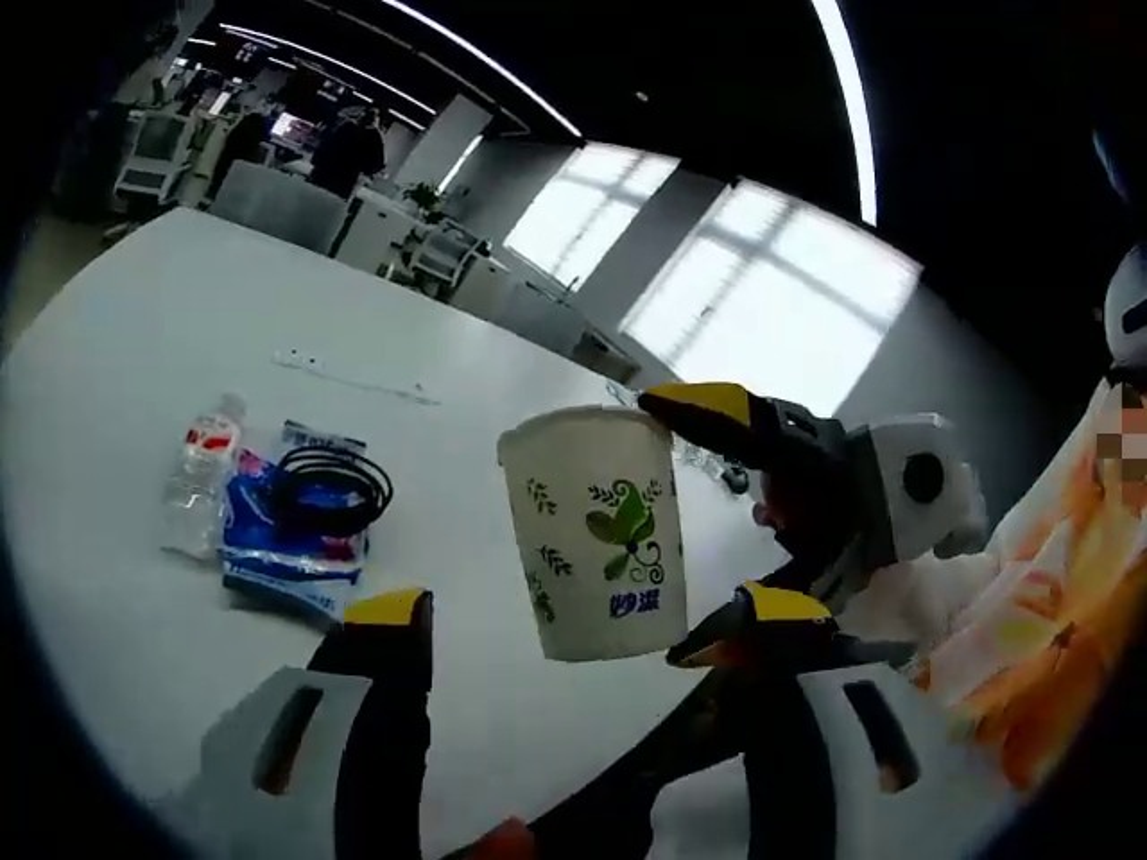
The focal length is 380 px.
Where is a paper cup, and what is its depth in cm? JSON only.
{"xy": [592, 488], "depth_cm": 11.4}
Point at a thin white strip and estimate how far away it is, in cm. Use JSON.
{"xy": [547, 108], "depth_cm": 309.5}
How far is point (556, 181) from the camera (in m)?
3.99
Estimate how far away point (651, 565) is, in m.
0.11
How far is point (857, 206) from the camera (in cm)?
192.8
